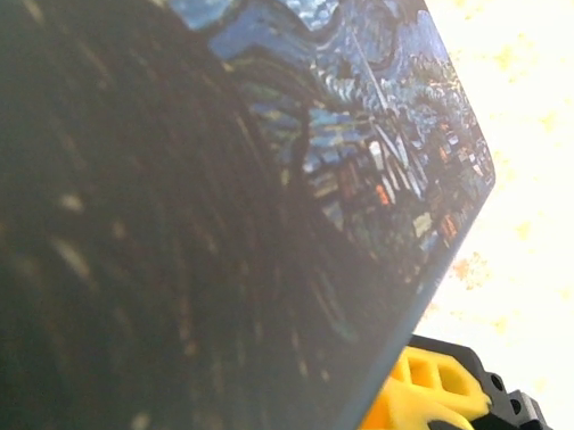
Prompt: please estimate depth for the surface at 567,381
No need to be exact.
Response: Roughly 0.63 meters

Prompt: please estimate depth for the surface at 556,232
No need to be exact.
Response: Roughly 0.58 meters

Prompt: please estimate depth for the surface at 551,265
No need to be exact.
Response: Roughly 0.60 meters

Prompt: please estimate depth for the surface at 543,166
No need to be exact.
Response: Roughly 0.57 meters

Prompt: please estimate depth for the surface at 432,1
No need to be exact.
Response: Roughly 0.57 meters

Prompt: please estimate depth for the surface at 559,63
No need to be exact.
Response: Roughly 0.54 meters

